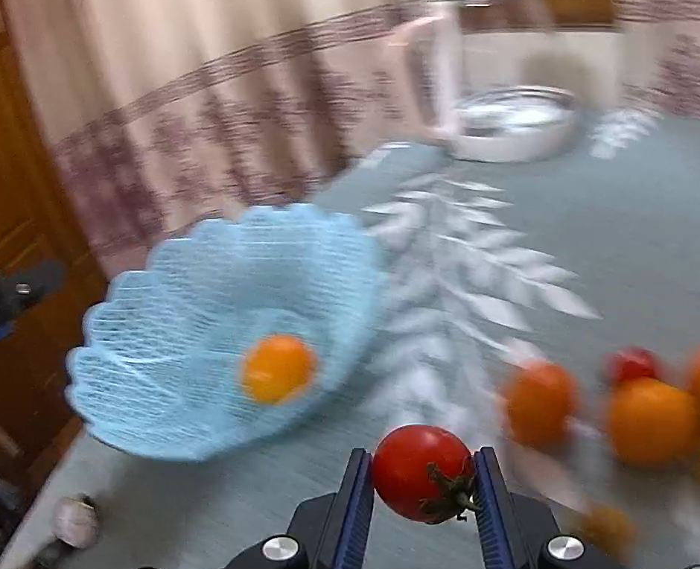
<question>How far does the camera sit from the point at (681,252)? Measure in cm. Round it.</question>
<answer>The range from the camera to the point at (681,252) is 25 cm.</answer>
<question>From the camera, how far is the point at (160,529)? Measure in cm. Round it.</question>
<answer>The point at (160,529) has a depth from the camera of 22 cm.</answer>
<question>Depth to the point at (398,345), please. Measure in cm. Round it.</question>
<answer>The camera's distance to the point at (398,345) comes out to 28 cm.</answer>
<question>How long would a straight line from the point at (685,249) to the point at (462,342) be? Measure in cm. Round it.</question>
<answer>Straight-line distance, the point at (685,249) to the point at (462,342): 17 cm.</answer>
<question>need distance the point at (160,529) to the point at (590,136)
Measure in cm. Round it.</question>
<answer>The real-world distance between the point at (160,529) and the point at (590,136) is approximately 52 cm.</answer>
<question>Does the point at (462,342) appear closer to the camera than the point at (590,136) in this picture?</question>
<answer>yep</answer>
